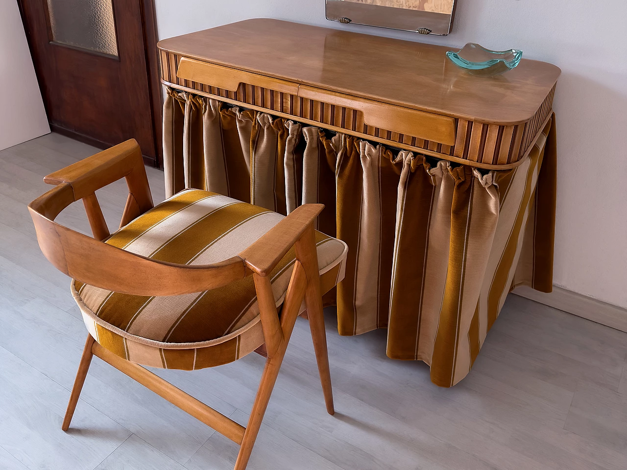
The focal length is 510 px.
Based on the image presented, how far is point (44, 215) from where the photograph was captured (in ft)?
2.92

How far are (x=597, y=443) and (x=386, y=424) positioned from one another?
1.83ft

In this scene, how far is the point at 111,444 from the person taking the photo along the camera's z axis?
132 cm

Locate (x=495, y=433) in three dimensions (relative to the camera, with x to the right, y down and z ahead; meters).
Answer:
(0.49, 0.54, 1.37)

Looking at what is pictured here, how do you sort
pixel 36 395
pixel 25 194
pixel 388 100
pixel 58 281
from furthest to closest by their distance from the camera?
pixel 25 194
pixel 58 281
pixel 36 395
pixel 388 100

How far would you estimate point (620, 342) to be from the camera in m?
1.67

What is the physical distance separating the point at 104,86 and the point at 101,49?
0.19m

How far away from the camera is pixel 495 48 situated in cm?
152

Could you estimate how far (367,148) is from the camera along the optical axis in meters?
1.27

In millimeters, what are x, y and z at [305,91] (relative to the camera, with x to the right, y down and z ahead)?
(-20, -362, 1274)

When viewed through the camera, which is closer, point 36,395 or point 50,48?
point 36,395

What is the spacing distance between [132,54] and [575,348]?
2.26 metres

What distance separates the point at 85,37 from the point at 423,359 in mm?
2303

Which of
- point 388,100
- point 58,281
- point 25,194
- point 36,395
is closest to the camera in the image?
point 388,100

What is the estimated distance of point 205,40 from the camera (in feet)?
5.12

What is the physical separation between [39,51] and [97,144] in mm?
589

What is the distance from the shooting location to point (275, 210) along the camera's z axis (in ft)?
5.18

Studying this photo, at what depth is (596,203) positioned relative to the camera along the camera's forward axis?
1.59 metres

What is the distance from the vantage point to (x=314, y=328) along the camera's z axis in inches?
48.5

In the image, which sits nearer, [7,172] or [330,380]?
[330,380]

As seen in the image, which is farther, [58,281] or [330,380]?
[58,281]

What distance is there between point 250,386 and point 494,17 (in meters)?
1.30

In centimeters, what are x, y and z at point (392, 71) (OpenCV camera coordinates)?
(21, -43, 135)
